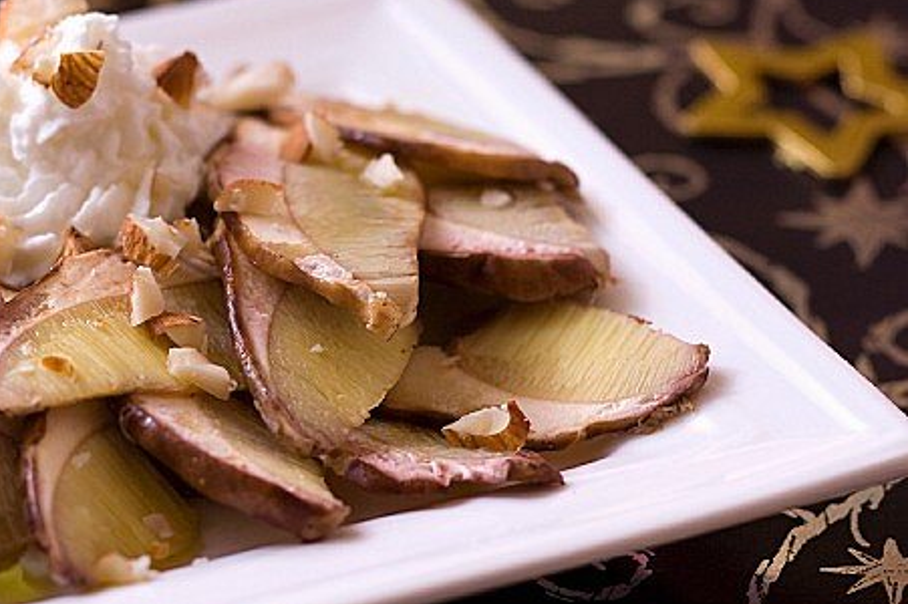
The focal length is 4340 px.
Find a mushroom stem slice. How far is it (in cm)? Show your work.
Position in the image: (431, 143)
Endpoints: (282, 107), (576, 182)
Size in pixels = √((576 - 282)² + (182 - 107)²) = 303 px
Physical size ≈ 4.1 cm
Distance from the camera = focal length · physical size / size in pixels = 4340 · 4.1 / 303 = 58.7 cm
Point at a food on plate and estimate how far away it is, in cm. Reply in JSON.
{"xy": [139, 305], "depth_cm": 54.2}
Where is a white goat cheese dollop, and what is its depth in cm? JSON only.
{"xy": [51, 149], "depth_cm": 55.9}
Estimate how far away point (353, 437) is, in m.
0.54
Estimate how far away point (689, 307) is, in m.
0.57
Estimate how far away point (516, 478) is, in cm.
53.2
